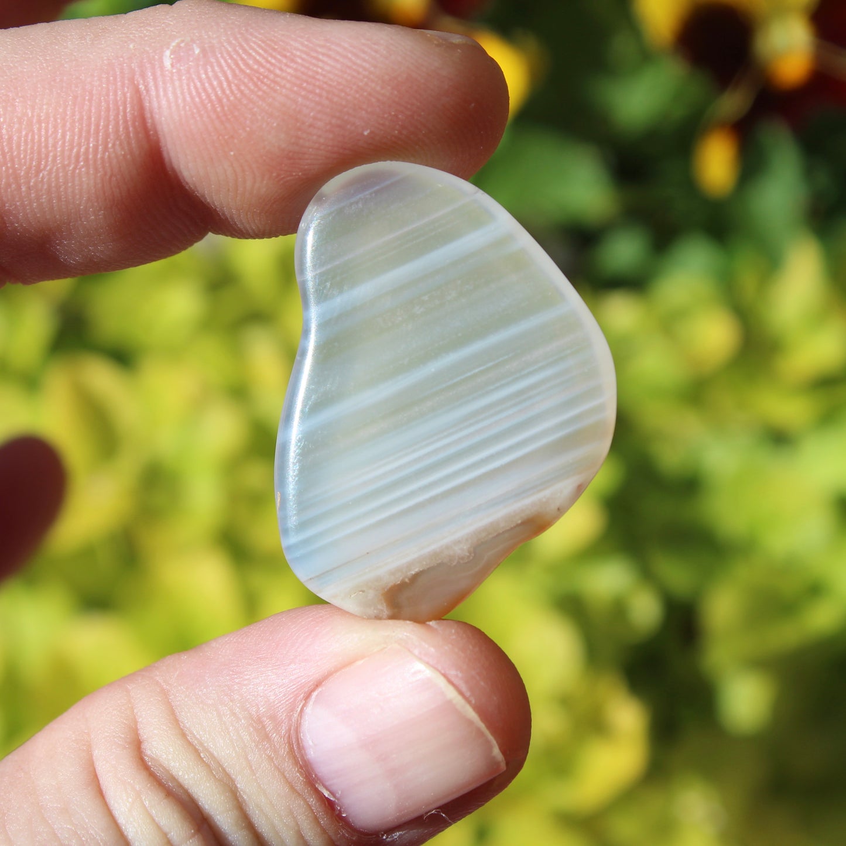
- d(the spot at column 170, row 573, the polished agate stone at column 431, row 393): 37mm
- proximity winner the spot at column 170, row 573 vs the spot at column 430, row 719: the spot at column 430, row 719
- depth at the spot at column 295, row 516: 107mm
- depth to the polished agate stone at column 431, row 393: 108mm
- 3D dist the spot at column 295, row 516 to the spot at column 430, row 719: 18mm
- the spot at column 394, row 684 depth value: 103mm
